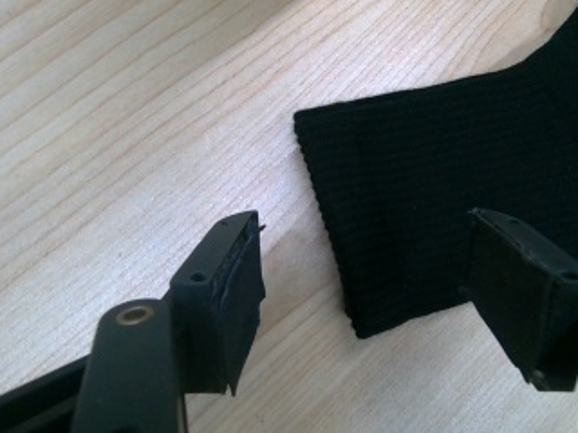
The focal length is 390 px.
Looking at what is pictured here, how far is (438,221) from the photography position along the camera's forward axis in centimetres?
13.5

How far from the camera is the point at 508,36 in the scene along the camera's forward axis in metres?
0.151

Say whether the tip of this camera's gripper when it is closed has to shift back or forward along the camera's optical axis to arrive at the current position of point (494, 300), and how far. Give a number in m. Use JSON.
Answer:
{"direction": "back", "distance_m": 0.027}

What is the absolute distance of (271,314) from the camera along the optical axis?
133mm

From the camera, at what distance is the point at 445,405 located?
12.8cm

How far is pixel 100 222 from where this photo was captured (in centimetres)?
13.7

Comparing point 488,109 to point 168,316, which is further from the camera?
point 488,109

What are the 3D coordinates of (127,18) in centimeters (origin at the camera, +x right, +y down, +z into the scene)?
(-5.9, -7.2, 14.9)

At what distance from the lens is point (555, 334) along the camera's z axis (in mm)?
67

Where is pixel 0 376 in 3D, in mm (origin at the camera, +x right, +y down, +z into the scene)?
(-89, 50, 130)

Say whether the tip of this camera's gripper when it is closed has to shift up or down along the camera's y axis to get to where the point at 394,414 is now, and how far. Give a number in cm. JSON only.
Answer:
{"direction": "down", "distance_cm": 5.9}

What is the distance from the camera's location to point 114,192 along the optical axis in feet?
0.455

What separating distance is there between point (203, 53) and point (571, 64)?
0.145m

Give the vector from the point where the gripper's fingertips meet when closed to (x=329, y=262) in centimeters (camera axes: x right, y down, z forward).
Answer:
(-0.6, 0.8, 2.4)

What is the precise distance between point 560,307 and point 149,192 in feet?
0.405

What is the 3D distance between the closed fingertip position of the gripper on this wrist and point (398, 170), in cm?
4.0

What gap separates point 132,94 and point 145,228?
0.158 ft

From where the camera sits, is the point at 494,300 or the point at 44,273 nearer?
the point at 494,300

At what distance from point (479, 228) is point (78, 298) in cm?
12.4

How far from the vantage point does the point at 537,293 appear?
0.228 feet

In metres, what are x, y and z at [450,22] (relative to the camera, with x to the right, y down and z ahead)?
(0.065, -0.078, 0.151)

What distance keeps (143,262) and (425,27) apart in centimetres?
13.7

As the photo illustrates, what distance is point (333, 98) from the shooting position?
0.145 meters

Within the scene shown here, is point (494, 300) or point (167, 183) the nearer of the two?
point (494, 300)

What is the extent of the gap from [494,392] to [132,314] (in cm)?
12.2
